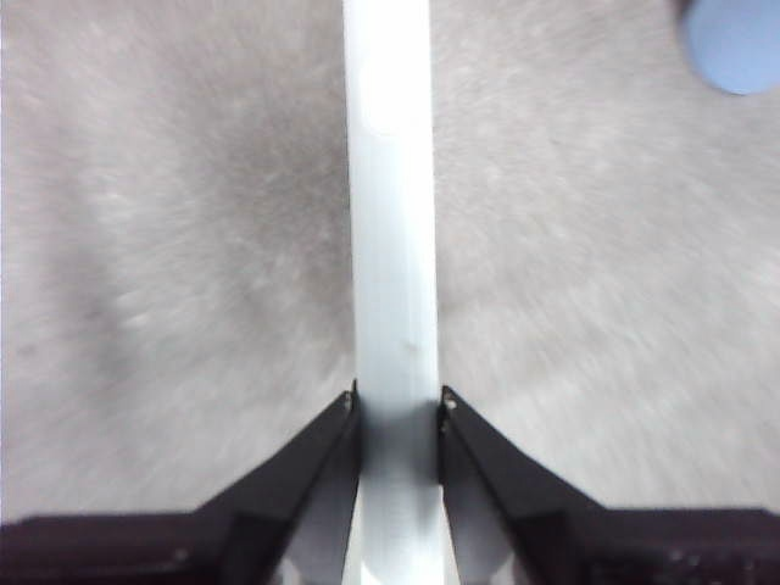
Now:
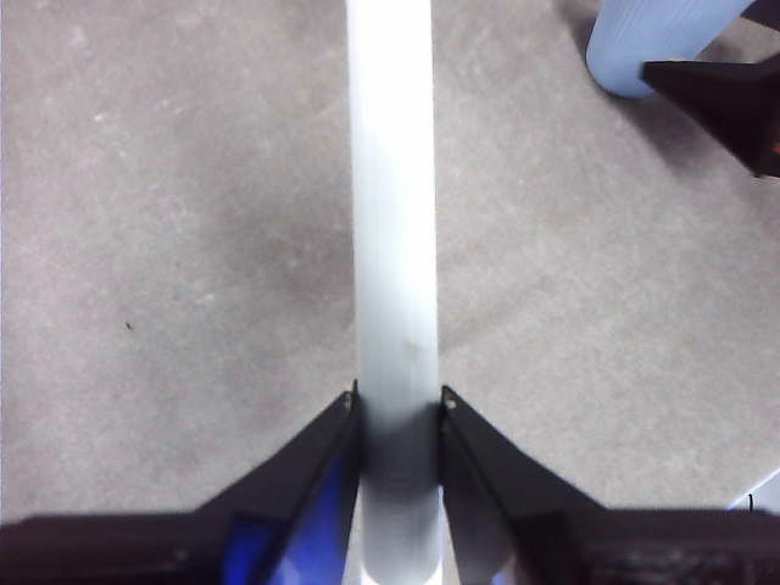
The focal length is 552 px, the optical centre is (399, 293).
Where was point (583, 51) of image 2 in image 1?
[678, 20]
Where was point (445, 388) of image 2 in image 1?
on the gripper
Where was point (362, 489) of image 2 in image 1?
moved
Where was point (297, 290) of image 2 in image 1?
[267, 319]
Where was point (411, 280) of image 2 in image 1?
moved
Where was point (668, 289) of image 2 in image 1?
[748, 361]
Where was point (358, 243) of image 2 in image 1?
moved
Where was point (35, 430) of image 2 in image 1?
out of view
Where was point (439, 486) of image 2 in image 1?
moved
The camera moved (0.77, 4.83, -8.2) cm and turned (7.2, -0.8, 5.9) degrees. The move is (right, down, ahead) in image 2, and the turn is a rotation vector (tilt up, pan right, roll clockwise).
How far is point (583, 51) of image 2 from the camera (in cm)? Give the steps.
Same point in image 1: (678, 20)
Lens distortion: small
With the camera's turn undone = (678, 20) rotated by (-7.2, 0.8, -5.9) degrees = (647, 74)
Disparity in x = 647 - 583 = 64 px
Pixels from centre = 647 - 399 = 248 px
Depth = (focal length * move right - pixels from centre * move ahead) / disparity = (552 * 0.77 - 248 * (-8.2)) / 64 = (425.04 - (-2033.6)) / 64 = 2458.64 / 64 = 38.4 cm
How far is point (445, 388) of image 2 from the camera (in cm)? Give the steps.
Same point in image 1: it moves with the camera, so can't triangulate
Depth by eye ~ 13.1 cm
